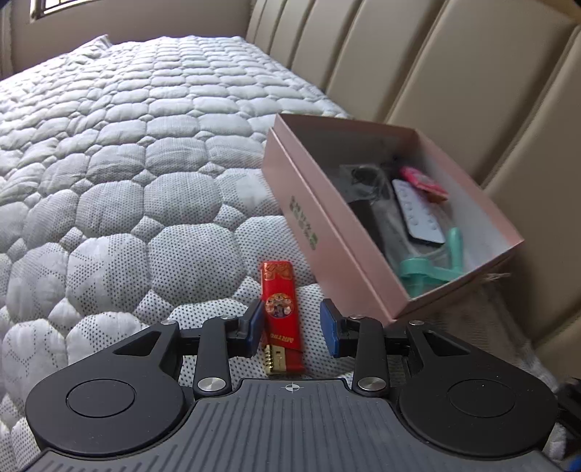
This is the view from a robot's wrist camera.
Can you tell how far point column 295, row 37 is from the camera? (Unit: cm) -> Roughly 56.7 centimeters from the viewpoint.
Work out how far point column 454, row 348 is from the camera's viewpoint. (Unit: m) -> I'd estimate 0.071 meters.
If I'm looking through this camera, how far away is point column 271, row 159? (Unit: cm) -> Close to 24.7 centimeters.
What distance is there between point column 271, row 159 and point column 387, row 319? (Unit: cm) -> It comes to 17.7 centimeters.
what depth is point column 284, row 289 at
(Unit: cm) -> Somewhere near 17.1 centimeters.
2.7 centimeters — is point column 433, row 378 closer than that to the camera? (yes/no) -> no
